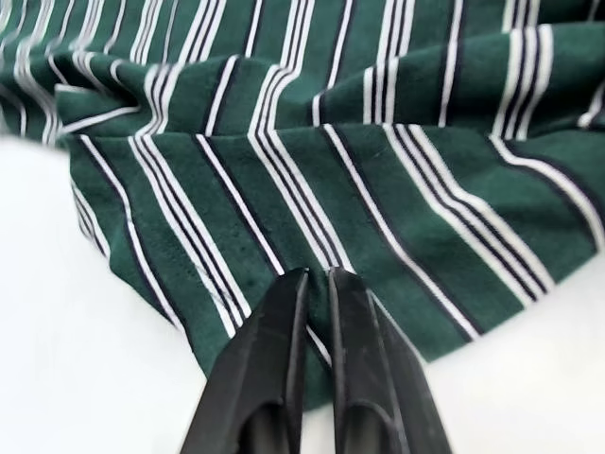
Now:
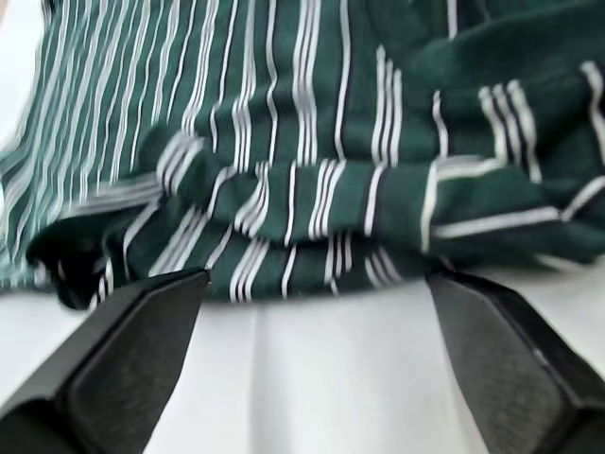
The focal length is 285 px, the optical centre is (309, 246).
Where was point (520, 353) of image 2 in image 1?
on the gripper
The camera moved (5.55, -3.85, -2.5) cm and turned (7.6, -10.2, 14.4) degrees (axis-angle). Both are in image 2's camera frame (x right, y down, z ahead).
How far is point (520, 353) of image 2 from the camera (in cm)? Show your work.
Match in image 1: it moves with the camera, so can't triangulate
Depth by eye ≈ 5.6 cm
